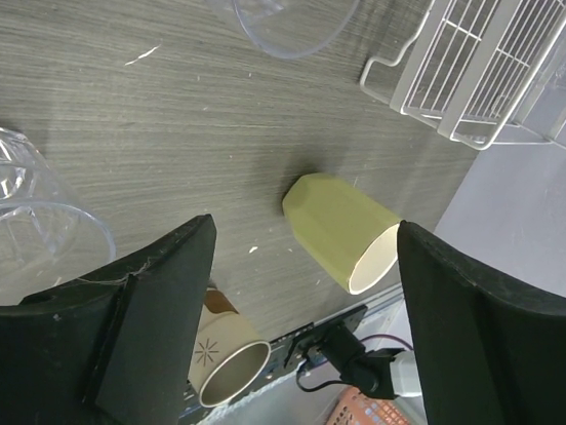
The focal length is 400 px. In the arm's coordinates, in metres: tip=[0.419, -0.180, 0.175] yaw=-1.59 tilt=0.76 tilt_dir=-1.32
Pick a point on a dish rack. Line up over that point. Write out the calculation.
Dish rack: pixel (498, 29)
Spot straight below the gripper: (127, 79)
Offset right in the image ≈ 0.242 m
Offset up in the image ≈ 0.006 m
Image right, in the arm's axes = (cos(yaw), sin(yaw)) = (cos(-1.59), sin(-1.59)) = (-0.019, -1.000)
Image up, in the arm's axes = (-sin(yaw), cos(yaw)) = (1.000, -0.019)
Move = offset right × image right + offset up × image up = 0.242 × (-0.019, -1.000) + 0.006 × (1.000, -0.019) = (0.001, -0.242) m
Goal = tip + move = (0.419, -0.180) + (0.001, -0.242) = (0.420, -0.422) m
Length of the move = √(0.001² + (-0.242)²) = 0.242 m
Lined up before the move (within 0.02 m)? 0.242 ≥ 0.02, so no
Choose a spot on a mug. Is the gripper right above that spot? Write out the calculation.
Mug: pixel (230, 353)
Spot straight below the gripper: (127, 79)
Offset right in the image ≈ -0.006 m (measured parallel to the ground, though from here the point appears right of the landing spot)
Offset up in the image ≈ -0.225 m
Image right, in the arm's axes = (cos(yaw), sin(yaw)) = (cos(-1.59), sin(-1.59)) = (-0.019, -1.000)
Image up, in the arm's axes = (-sin(yaw), cos(yaw)) = (1.000, -0.019)
Move = offset right × image right + offset up × image up = -0.006 × (-0.019, -1.000) + (-0.225) × (1.000, -0.019) = (-0.225, 0.010) m
Goal = tip + move = (0.419, -0.180) + (-0.225, 0.010) = (0.194, -0.170) m
Length of the move = √((-0.225)² + 0.010²) = 0.225 m
Lined up (within 0.02 m)? 0.225 ≥ 0.02, so no
